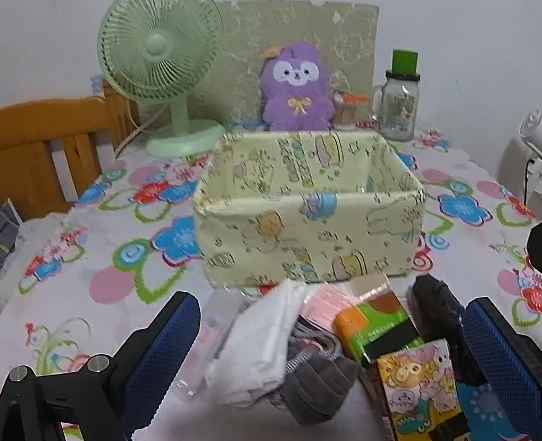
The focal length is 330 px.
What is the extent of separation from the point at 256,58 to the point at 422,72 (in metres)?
0.397

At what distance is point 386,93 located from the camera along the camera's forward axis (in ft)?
1.926

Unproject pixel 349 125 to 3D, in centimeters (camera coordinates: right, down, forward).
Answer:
(16.7, -20.5, 67.4)

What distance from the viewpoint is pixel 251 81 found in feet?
2.275

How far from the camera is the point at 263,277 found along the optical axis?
29.8cm

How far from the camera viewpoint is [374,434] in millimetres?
181

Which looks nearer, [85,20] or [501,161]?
[85,20]

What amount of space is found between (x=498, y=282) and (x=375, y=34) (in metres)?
0.599

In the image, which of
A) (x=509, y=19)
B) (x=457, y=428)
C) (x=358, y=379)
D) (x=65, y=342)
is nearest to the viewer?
(x=457, y=428)

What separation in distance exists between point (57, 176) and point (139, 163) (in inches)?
17.32

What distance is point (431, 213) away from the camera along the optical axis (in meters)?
0.396

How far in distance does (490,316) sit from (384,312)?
0.145 metres

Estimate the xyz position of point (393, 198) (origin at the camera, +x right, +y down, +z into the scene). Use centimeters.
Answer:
(9.9, -1.7, 25.2)

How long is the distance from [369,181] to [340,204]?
0.158 m

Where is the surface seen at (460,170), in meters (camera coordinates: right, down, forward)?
(0.333, -0.087, 0.503)

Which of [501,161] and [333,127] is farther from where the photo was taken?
[501,161]

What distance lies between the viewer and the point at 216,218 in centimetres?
25.5

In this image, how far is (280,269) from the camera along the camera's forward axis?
0.962 feet

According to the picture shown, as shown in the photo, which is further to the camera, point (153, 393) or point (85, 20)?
point (85, 20)

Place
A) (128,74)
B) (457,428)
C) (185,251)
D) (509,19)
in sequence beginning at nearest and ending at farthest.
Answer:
(457,428) < (185,251) < (128,74) < (509,19)

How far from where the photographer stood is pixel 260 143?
0.379 m

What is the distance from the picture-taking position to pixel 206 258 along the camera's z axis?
287 millimetres

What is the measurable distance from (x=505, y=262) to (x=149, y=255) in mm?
408
